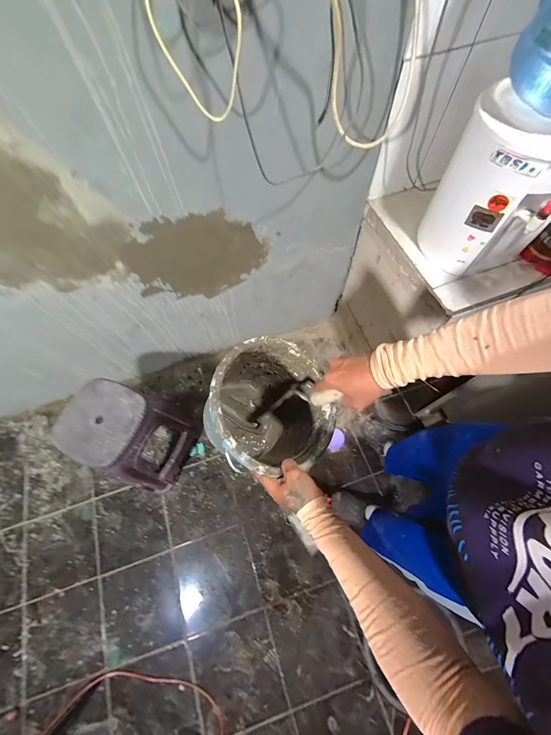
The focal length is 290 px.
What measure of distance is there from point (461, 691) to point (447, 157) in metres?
1.212

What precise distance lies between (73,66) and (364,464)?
1505mm

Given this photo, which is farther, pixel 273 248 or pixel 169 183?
pixel 273 248

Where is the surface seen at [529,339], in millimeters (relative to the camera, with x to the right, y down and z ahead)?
(262, -29, 303)

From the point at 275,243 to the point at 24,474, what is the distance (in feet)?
5.125

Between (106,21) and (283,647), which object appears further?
(283,647)

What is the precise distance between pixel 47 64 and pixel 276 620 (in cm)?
166.4

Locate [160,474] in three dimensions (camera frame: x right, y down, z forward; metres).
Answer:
(-0.483, 0.447, 1.201)

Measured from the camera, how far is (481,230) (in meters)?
0.724

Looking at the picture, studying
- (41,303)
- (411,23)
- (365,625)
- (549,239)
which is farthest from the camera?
(41,303)

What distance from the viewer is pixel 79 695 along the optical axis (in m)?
1.015

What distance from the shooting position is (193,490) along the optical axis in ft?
4.345

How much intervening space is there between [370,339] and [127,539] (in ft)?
4.557

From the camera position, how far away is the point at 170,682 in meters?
1.053

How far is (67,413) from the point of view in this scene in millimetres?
975

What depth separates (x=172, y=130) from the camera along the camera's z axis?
65.2 centimetres

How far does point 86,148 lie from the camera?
62.0 cm

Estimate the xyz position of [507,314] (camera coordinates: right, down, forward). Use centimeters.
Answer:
(25.3, -5.8, 32.0)

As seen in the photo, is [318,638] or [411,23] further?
[318,638]

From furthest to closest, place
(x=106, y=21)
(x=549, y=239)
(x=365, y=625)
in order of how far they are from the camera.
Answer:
(x=549, y=239), (x=106, y=21), (x=365, y=625)

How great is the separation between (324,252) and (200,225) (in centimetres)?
50.0

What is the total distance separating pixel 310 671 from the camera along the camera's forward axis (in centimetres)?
105.4

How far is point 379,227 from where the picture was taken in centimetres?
98.9
